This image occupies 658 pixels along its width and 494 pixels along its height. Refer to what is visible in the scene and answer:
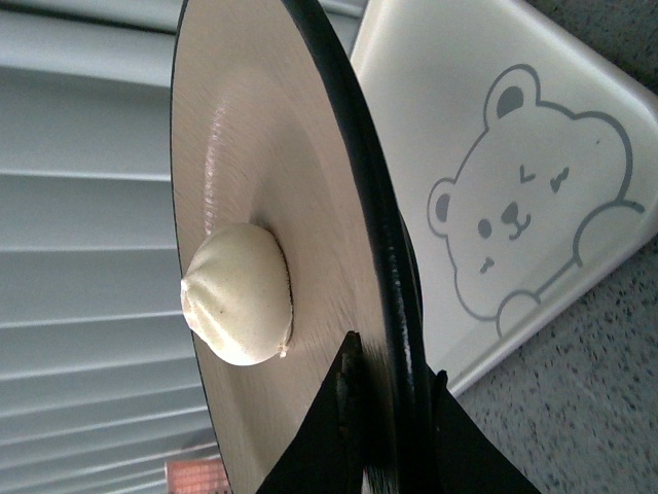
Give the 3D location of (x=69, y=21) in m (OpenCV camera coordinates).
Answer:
(-0.203, -0.180, 0.317)

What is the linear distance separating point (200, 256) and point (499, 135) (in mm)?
145

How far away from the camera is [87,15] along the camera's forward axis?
31.4cm

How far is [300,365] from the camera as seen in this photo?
0.158m

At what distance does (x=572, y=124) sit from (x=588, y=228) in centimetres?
4.1

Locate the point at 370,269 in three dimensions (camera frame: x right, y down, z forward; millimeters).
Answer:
(6, 3, 64)

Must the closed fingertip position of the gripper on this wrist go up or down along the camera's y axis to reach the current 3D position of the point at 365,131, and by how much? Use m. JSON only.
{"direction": "up", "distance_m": 0.041}

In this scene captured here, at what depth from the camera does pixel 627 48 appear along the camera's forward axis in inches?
5.49

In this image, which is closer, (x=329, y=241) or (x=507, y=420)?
(x=329, y=241)

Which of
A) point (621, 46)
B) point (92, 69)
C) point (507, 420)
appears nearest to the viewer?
point (621, 46)

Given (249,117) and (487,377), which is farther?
(487,377)

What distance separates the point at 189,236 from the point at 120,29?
20.8cm

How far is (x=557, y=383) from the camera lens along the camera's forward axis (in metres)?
0.167

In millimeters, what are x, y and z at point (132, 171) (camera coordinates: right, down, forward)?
(-196, -80, 404)

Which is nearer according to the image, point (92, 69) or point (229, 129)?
point (229, 129)

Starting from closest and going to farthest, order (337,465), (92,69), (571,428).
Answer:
1. (337,465)
2. (571,428)
3. (92,69)

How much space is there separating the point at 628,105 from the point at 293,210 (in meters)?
0.117

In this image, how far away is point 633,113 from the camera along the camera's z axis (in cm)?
13.3

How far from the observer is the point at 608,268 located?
0.145 m

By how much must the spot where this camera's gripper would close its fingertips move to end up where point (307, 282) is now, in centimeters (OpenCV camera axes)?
(-1.5, -1.2, 4.0)

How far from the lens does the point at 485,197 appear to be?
0.656 ft

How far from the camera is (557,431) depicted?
169 millimetres

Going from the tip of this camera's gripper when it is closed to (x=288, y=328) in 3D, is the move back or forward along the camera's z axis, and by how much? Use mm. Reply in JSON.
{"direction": "forward", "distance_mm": 56}

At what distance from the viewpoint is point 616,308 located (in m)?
0.144

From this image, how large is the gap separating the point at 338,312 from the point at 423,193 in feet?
0.491

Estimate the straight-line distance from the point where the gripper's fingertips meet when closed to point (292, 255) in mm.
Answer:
58

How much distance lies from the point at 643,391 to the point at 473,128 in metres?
0.135
